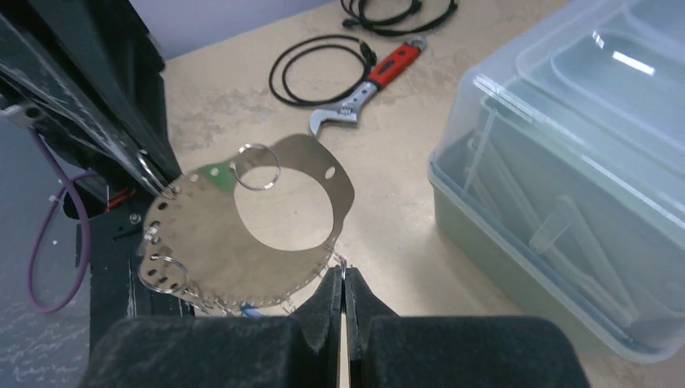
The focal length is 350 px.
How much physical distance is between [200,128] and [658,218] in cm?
54.3

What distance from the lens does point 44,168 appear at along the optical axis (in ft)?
1.72

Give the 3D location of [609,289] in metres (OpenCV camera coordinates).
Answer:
(0.169, 0.059, 0.225)

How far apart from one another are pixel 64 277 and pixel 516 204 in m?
0.51

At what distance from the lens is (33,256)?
0.44 meters

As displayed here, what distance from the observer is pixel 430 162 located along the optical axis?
0.31 metres

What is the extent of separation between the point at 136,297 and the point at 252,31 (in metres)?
0.51

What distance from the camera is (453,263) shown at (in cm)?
38.1

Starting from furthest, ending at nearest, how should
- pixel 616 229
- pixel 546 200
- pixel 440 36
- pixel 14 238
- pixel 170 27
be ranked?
pixel 170 27 → pixel 440 36 → pixel 14 238 → pixel 546 200 → pixel 616 229

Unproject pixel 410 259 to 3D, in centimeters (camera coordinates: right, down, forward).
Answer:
(6.8, 6.8, 38.9)

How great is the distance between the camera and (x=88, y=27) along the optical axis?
0.431 feet

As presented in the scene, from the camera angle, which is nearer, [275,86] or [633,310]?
[633,310]

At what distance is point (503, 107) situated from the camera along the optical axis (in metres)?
0.22

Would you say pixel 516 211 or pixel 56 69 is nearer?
pixel 56 69

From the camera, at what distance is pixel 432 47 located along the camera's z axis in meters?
0.57

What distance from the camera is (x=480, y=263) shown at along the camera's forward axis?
359 millimetres

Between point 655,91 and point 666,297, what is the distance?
0.12m

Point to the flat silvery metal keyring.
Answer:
[210,234]
